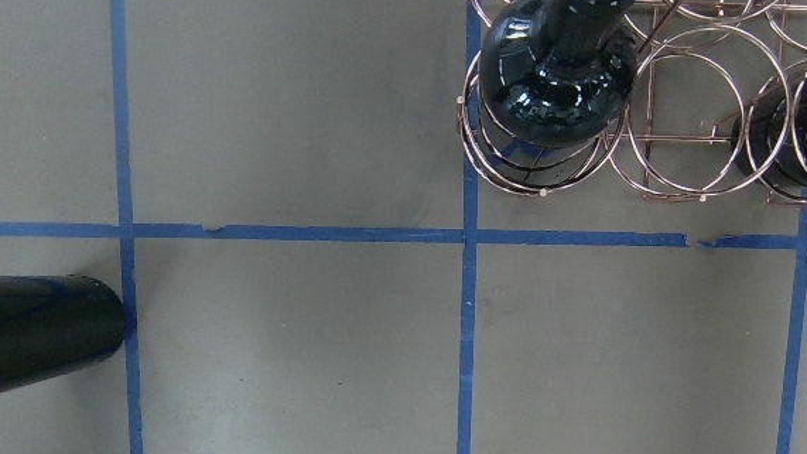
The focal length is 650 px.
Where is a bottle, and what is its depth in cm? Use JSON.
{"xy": [557, 51], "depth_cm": 25.3}
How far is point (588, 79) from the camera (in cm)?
27.5
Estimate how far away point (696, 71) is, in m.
0.44
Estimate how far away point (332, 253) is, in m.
0.47
